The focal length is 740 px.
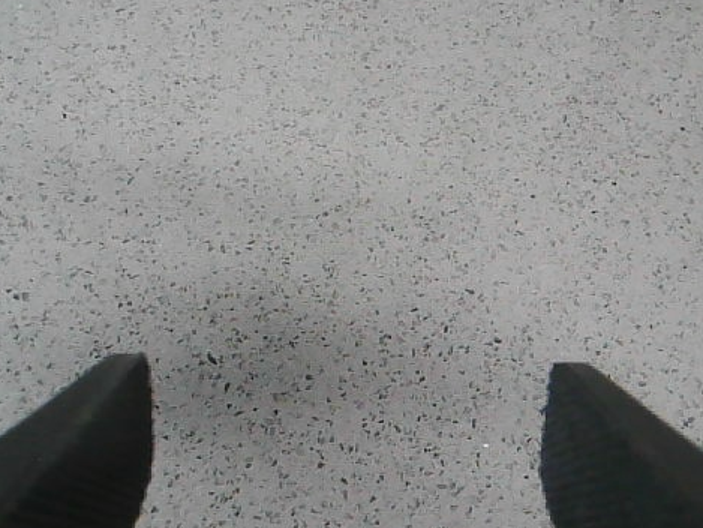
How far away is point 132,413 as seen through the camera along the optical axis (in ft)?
0.354

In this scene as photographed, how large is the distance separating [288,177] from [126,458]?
0.244m

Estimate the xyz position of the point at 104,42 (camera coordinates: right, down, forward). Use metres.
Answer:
(-0.124, -0.111, 0.369)

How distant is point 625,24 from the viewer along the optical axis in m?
0.396

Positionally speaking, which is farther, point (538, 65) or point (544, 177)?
point (538, 65)

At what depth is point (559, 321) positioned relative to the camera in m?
0.318

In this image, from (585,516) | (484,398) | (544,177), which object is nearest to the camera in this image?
(585,516)

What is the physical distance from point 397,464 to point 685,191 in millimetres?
191

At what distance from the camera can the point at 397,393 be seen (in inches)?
11.77

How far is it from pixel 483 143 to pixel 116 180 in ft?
0.569

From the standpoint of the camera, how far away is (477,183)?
346mm

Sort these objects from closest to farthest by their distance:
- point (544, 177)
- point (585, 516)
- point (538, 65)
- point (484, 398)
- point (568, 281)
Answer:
point (585, 516)
point (484, 398)
point (568, 281)
point (544, 177)
point (538, 65)

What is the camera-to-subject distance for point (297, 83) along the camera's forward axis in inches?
14.38

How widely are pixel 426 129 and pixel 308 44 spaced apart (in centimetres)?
7.8

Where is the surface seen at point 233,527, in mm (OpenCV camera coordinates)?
(-43, 95, 274)

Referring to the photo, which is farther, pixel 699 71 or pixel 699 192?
pixel 699 71

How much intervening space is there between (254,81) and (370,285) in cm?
12.3

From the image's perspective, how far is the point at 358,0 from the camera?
39.2 cm

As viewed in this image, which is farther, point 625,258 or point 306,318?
point 625,258

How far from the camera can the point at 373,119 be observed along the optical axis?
0.359m

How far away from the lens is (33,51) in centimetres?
36.4

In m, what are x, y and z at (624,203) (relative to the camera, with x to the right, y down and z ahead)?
(0.128, -0.029, 0.347)

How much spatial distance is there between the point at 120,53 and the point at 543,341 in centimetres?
24.6
